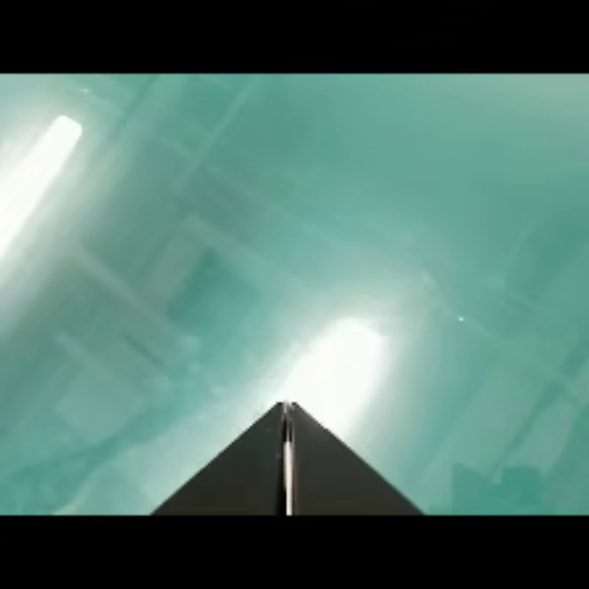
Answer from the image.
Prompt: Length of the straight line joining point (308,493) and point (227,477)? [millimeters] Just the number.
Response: 16

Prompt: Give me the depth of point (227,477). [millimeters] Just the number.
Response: 119

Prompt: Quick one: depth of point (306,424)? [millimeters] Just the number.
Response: 149

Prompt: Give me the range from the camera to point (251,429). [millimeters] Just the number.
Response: 145

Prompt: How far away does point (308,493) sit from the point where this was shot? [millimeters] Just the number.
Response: 118

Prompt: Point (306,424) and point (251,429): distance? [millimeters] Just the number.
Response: 14

